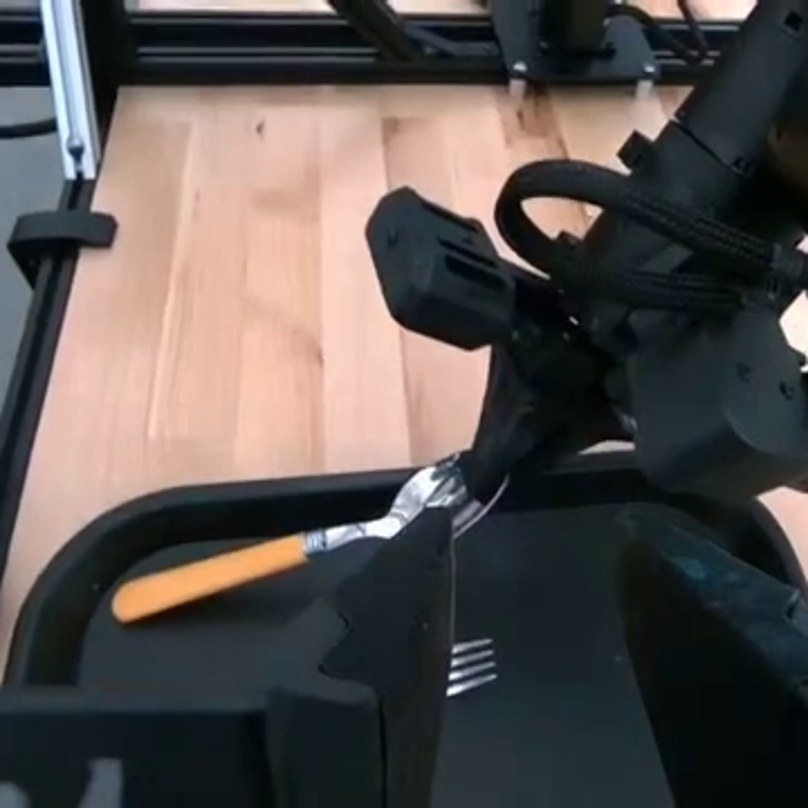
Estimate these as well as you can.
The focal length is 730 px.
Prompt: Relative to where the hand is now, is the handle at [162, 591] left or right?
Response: left

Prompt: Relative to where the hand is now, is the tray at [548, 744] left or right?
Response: right

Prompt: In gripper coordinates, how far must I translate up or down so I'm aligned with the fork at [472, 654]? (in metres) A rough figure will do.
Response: down: 0.17 metres

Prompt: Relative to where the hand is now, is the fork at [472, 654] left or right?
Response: left

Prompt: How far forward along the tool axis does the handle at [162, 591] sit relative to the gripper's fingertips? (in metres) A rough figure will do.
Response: 0.18 metres

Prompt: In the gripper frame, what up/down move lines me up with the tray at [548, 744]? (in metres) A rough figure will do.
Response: down: 0.19 metres

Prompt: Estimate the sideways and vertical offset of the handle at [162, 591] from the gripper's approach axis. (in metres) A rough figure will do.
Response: left: 0.15 metres; down: 0.14 metres

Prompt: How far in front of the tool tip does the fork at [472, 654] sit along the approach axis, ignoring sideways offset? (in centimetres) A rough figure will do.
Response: 18 centimetres

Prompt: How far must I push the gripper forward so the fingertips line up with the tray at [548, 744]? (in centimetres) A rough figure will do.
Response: 15 centimetres

